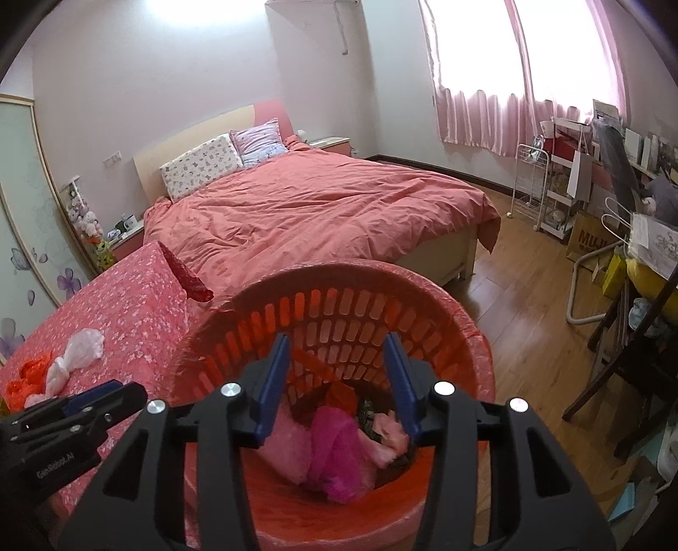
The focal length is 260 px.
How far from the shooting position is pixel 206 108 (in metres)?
1.78

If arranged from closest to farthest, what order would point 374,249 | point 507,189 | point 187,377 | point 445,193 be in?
point 187,377
point 374,249
point 445,193
point 507,189

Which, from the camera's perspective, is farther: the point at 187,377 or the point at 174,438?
the point at 187,377

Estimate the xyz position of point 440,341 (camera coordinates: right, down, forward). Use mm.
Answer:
(94, 58, 220)

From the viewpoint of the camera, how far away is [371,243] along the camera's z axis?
742mm

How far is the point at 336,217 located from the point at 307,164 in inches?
37.54

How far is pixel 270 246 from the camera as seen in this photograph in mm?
831

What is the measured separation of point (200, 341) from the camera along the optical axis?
0.774ft

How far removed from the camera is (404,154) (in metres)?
2.68

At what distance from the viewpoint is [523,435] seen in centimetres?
5.1

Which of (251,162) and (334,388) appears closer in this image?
(334,388)

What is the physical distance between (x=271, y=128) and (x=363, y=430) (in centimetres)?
245.5

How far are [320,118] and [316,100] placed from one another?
20.8 cm

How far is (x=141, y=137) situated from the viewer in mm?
1558

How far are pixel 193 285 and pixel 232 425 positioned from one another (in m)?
0.57

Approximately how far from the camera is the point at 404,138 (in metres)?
2.54

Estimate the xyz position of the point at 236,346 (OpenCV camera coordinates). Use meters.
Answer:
(-0.116, 0.078, 0.276)

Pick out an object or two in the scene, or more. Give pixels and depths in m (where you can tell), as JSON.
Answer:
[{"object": "salmon duvet", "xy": [321, 203], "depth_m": 1.065}, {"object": "cardboard box", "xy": [589, 241]}, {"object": "dark wooden chair", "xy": [626, 360]}, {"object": "white wire rack", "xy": [534, 186]}]
